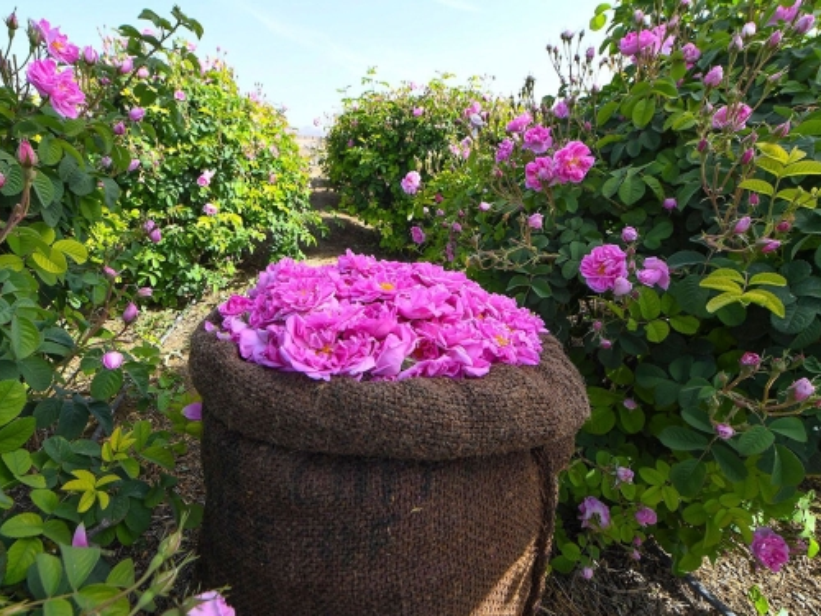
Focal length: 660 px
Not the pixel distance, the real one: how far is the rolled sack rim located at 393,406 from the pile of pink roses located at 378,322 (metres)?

0.123 m

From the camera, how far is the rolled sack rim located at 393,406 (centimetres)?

69.2 cm

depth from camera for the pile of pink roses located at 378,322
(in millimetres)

779 mm

